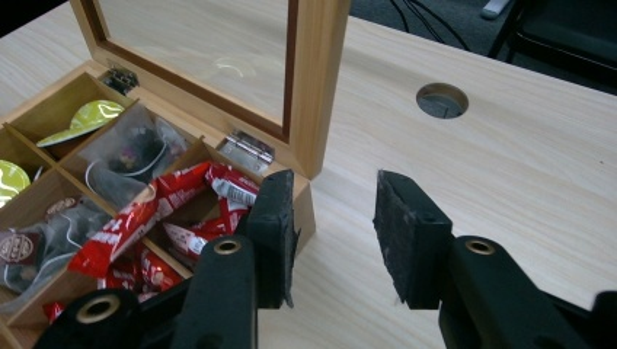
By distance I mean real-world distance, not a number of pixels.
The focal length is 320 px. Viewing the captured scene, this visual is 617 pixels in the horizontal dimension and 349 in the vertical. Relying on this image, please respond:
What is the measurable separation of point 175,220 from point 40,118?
0.501 ft

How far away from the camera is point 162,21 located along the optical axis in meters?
0.426

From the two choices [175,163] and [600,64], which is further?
[600,64]

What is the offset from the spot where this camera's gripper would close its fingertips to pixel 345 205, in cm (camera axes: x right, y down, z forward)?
(2.2, 1.9, 14.6)

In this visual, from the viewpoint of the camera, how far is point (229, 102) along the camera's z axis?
20.2 centimetres

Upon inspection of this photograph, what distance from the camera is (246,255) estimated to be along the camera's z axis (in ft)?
0.215

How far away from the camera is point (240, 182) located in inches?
7.67

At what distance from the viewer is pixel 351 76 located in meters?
0.341

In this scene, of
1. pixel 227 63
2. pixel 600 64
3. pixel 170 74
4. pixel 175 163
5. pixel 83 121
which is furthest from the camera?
pixel 600 64

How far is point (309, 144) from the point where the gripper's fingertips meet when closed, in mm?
65

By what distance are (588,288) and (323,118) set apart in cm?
21.5

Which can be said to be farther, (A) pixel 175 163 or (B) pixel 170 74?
(B) pixel 170 74

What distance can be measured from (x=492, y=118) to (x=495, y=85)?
1.89 inches

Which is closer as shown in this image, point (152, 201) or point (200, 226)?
point (152, 201)

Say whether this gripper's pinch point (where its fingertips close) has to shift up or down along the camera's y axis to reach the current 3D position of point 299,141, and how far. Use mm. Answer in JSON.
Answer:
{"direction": "up", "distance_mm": 25}

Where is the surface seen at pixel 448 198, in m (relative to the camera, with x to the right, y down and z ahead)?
(0.114, 0.020, 0.255)

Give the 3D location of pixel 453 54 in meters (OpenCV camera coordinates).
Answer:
(0.161, -0.133, 0.348)

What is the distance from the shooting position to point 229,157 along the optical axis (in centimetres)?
20.0

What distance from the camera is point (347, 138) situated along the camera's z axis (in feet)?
0.968

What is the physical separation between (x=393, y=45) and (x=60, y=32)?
1.453 feet

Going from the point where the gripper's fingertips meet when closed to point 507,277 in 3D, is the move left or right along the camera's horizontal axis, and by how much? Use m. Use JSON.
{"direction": "right", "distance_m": 0.028}

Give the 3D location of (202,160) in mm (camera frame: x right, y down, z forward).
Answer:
(-70, -9, 211)

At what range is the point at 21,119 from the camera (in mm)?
236

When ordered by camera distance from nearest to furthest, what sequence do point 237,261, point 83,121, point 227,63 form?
point 237,261 → point 83,121 → point 227,63

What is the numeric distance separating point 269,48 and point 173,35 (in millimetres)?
134

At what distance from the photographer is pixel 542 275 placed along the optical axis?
218 mm

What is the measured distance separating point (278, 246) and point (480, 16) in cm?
170.1
